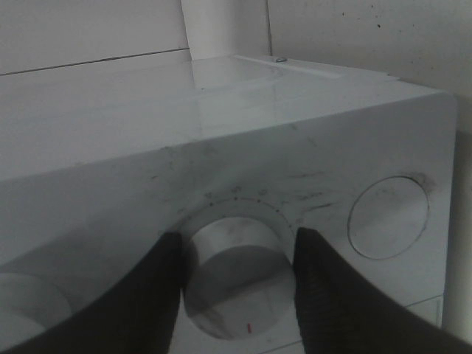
Q: Does reaching the round flat button mean moving the hand left or right?
A: right
Q: how far ahead of the gripper tips is the round flat button along its axis
[mm] Roughly is fine. Digits only.
A: 24
